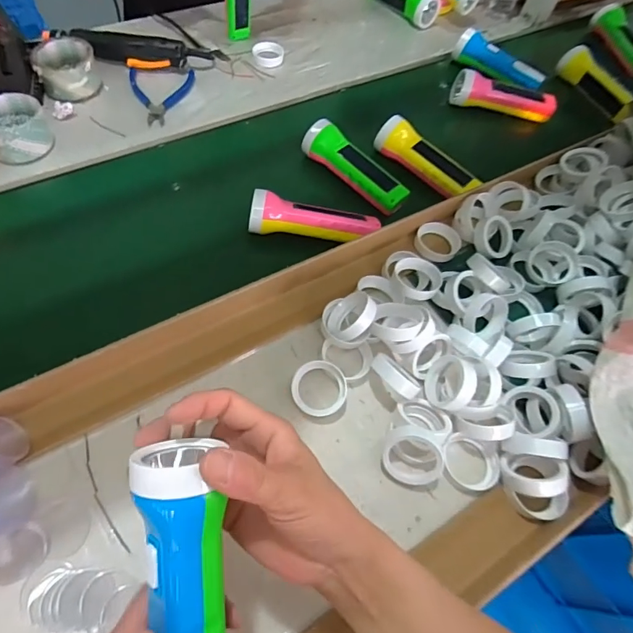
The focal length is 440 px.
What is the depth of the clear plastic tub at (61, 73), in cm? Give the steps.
Edges: (32, 69), (96, 69)
Physical span parallel to the image plane ≈ 9.7 cm
Span in pixels = 96 - 32 = 64 px
Depth = focal length · physical span / span in pixels = 440 · 9.7 / 64 = 66.7 cm
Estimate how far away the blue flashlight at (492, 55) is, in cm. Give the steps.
Edges: (457, 41), (544, 81)
Physical span parallel to the image plane ≈ 16.7 cm
Span in pixels = √((544 - 457)² + (81 - 41)²) = 96 px
Depth = focal length · physical span / span in pixels = 440 · 16.7 / 96 = 76.5 cm
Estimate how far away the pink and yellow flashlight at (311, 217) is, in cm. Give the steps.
Edges: (251, 208), (380, 228)
Physical span parallel to the image plane ≈ 16.1 cm
Span in pixels = √((380 - 251)² + (228 - 208)²) = 131 px
Depth = focal length · physical span / span in pixels = 440 · 16.1 / 131 = 54.1 cm
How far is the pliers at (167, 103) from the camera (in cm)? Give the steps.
Edges: (129, 80), (195, 80)
Physical span parallel to the image plane ≈ 10.3 cm
Span in pixels = 195 - 129 = 66 px
Depth = focal length · physical span / span in pixels = 440 · 10.3 / 66 = 68.7 cm
